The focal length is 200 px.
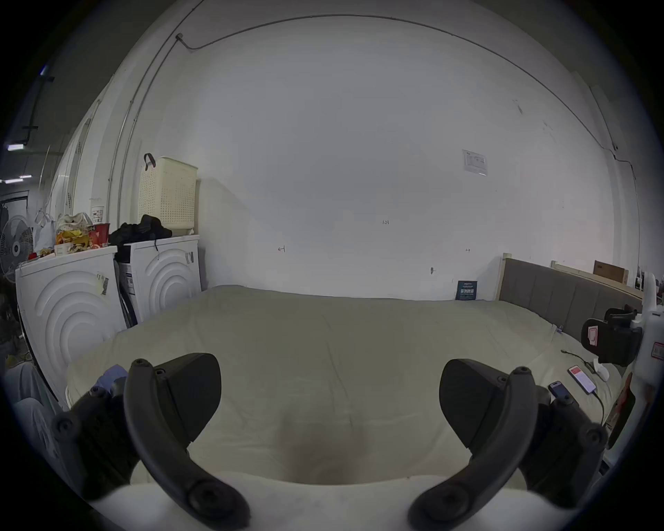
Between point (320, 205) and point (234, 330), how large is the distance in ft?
2.781

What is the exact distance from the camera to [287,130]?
1.088m

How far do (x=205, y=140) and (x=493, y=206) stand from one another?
2.234 metres

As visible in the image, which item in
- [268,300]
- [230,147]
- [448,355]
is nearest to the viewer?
[448,355]

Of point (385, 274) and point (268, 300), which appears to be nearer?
point (268, 300)

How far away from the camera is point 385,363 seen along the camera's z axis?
0.537 m

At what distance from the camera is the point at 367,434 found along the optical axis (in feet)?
0.981

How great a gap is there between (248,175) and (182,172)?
1.519ft

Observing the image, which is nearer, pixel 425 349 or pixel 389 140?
pixel 425 349

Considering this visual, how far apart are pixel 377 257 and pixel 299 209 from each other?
565 millimetres

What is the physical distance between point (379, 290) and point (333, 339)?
63.3 cm

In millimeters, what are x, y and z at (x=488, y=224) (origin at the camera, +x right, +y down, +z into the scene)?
(1107, -301, 1088)

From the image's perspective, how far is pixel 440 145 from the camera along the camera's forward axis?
102.9cm

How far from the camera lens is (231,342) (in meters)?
0.584

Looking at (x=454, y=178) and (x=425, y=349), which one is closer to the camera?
(x=425, y=349)

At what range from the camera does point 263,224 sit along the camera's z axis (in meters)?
1.210

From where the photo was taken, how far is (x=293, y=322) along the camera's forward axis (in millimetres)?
790

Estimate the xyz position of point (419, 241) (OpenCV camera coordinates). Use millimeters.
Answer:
(549, -160, 1155)

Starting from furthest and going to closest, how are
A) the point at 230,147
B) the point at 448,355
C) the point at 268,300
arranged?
1. the point at 230,147
2. the point at 268,300
3. the point at 448,355

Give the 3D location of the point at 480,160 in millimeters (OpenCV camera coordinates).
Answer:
(1070, -769, 1012)

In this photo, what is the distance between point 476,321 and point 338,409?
815 mm

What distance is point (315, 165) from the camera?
1121 millimetres

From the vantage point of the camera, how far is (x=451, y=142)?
101.5 centimetres
